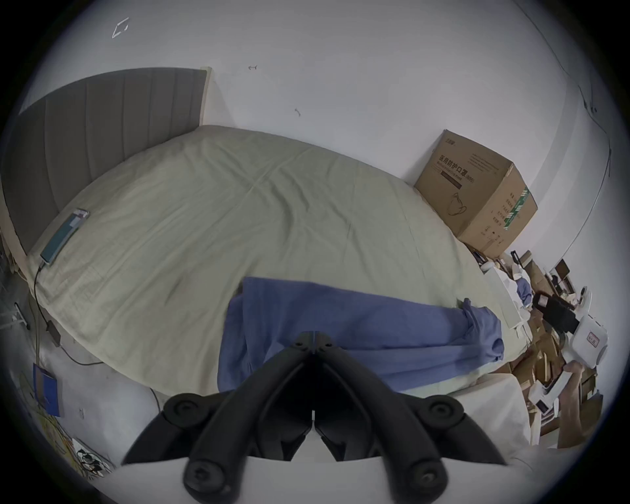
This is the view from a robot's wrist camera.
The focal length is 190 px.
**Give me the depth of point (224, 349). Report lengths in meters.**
Approximately 0.177 m.

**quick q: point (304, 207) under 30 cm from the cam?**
No

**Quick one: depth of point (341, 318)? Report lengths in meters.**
0.253 m, roughly.

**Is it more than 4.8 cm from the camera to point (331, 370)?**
Yes

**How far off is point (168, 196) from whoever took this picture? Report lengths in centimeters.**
Maybe 31.8 cm.

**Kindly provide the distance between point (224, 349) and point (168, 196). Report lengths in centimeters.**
~35.4 cm

